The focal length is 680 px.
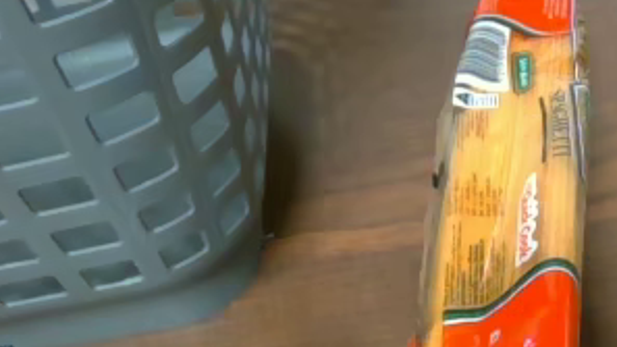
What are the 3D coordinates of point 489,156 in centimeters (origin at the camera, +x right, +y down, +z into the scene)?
(7.7, -0.7, 27.9)

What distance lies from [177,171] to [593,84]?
25.5 cm

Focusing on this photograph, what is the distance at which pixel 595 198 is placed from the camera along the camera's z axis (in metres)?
0.309

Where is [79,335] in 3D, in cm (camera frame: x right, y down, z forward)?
(-9.9, 7.1, 31.0)

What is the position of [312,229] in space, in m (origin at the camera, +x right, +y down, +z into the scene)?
(0.003, 0.028, 0.339)

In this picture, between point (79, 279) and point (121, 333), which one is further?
point (121, 333)

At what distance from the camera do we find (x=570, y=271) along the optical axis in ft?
0.667

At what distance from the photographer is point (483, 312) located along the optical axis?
0.221 m

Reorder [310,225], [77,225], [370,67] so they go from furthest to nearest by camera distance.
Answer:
[370,67] > [310,225] > [77,225]

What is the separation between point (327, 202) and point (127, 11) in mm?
174

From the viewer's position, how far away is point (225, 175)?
26.8 cm

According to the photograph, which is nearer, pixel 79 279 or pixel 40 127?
pixel 40 127

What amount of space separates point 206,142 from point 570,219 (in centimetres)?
13.8

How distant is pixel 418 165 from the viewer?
14.10 inches

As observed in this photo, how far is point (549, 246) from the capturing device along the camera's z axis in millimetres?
219

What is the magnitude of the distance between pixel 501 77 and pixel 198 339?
186 millimetres

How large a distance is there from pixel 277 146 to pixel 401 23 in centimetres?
14.7

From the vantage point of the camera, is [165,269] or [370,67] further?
[370,67]

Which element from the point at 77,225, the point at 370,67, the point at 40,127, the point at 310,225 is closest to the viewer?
the point at 40,127

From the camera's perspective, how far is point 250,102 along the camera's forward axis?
294 mm

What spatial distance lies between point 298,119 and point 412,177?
96 mm

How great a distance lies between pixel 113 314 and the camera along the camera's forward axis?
29.8cm

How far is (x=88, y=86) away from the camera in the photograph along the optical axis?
0.212 m
